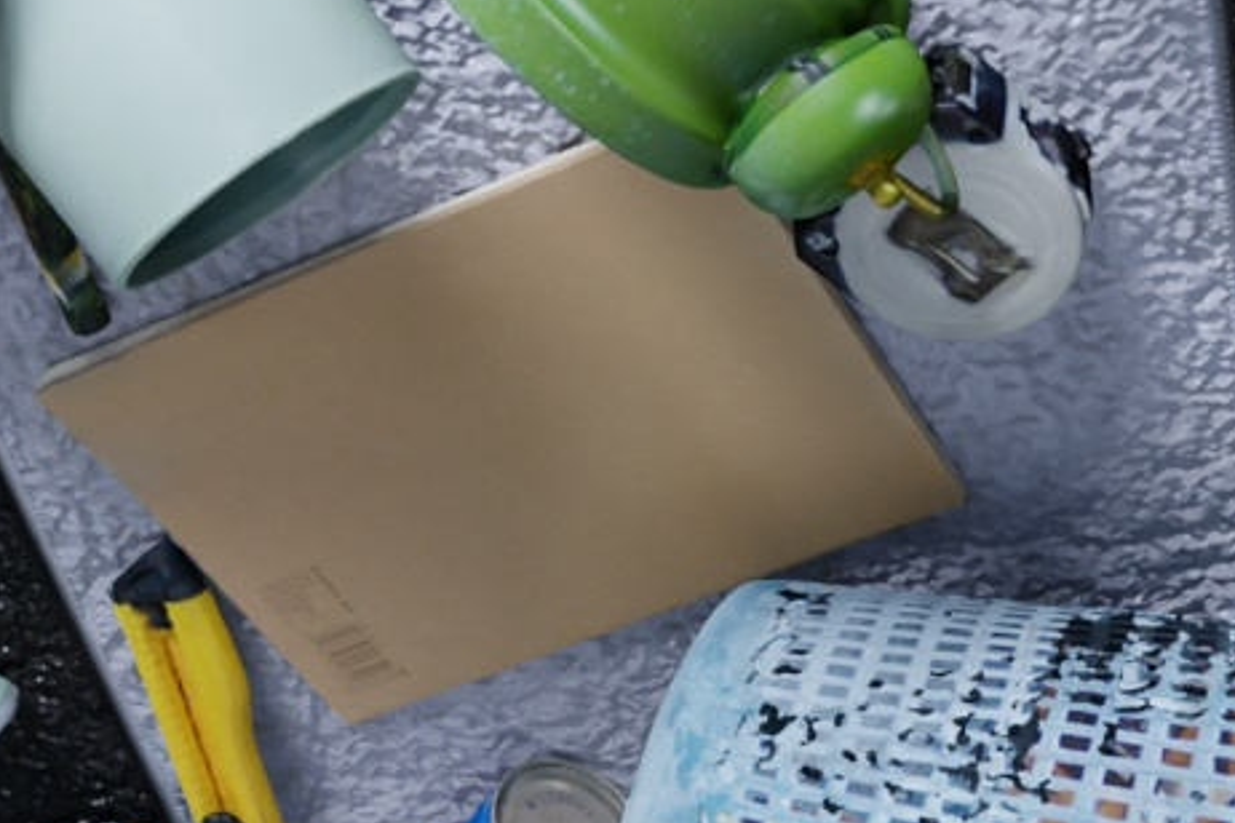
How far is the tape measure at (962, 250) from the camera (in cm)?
61.5
